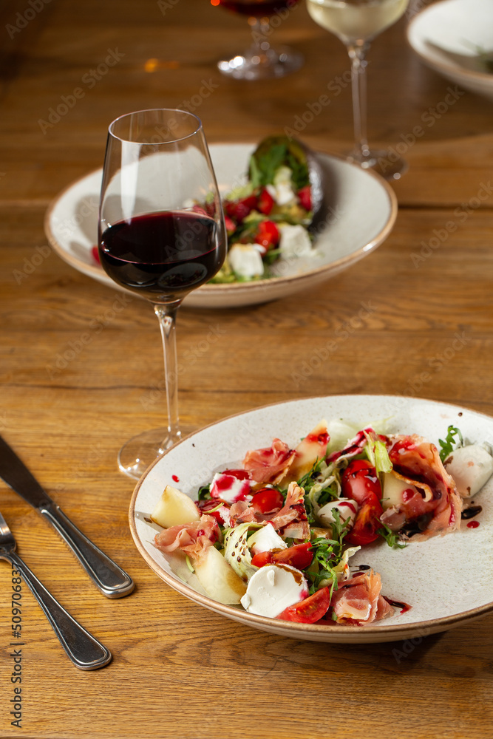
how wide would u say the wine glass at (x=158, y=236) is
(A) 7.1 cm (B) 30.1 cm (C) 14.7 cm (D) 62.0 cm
A
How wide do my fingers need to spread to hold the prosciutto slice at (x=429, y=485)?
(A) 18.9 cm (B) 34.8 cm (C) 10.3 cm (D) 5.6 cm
D
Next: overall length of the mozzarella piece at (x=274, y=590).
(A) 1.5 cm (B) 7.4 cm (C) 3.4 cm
C
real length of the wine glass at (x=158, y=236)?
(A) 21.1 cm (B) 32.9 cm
A
